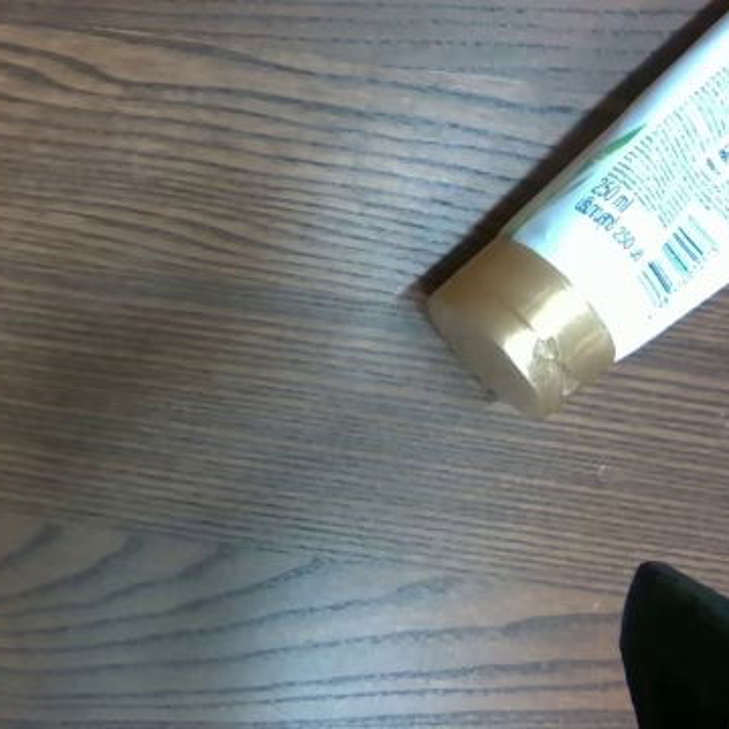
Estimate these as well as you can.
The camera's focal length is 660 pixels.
Looking at the image, does the barcode sit to the right of the end effector? Reply YES or NO.
YES

From what the wrist cam shows, up or down to be dead-on the barcode?
up

which direction should the robot hand go, and how much, to face the cap straight on
Roughly is fine.
right: 65 millimeters, up: 7 millimeters

Measured only along the gripper's pointing direction, how far away from the fingertips is the barcode? Roughly is fine.
approximately 93 millimeters

How far is the cap beyond where the jaws currently end, along the gripper axis? Roughly is fine.
approximately 88 millimeters

